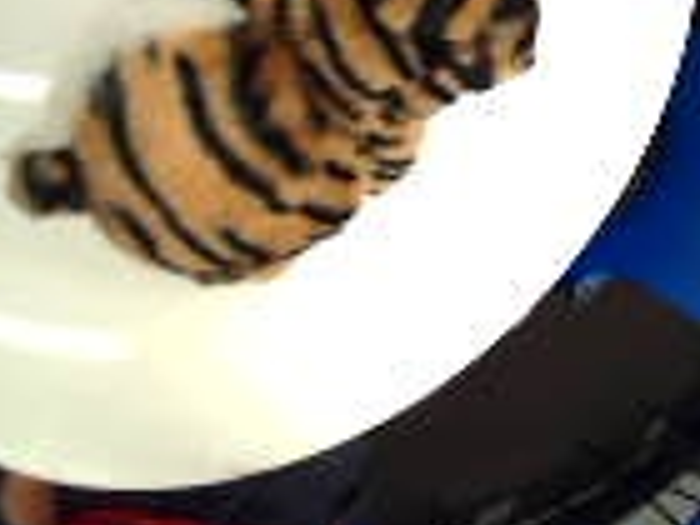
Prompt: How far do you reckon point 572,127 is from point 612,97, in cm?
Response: The distance separating point 572,127 and point 612,97 is roughly 4.1 cm.

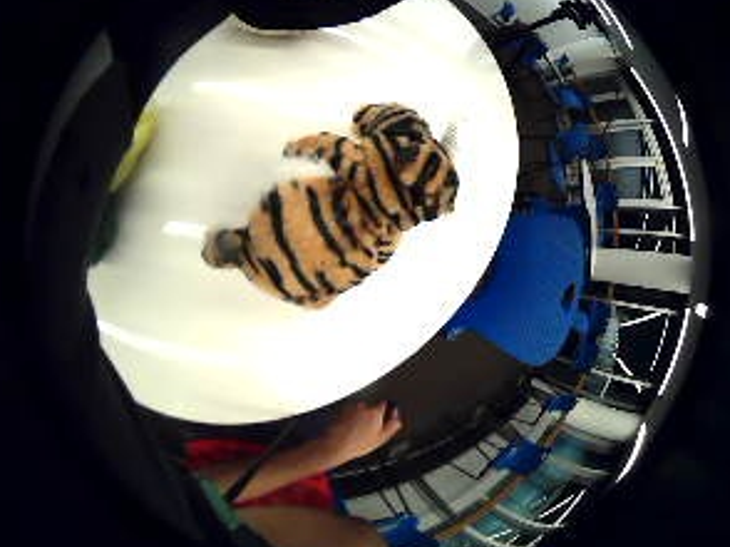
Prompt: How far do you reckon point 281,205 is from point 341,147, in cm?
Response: The distance separating point 281,205 and point 341,147 is roughly 4.0 cm.

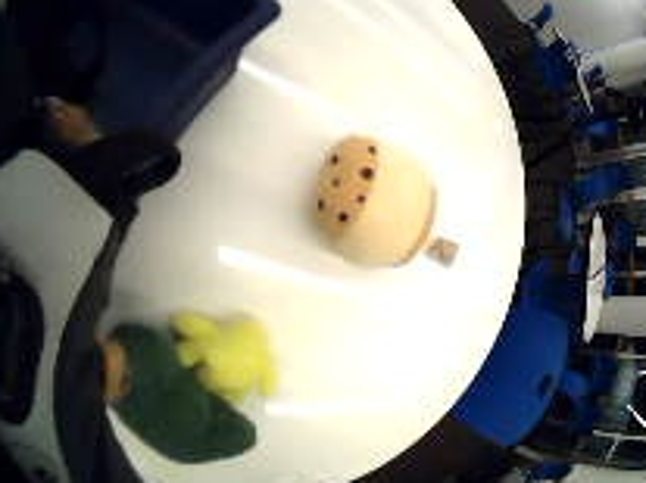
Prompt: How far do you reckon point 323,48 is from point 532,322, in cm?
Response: The distance separating point 323,48 and point 532,322 is roughly 92.7 cm.

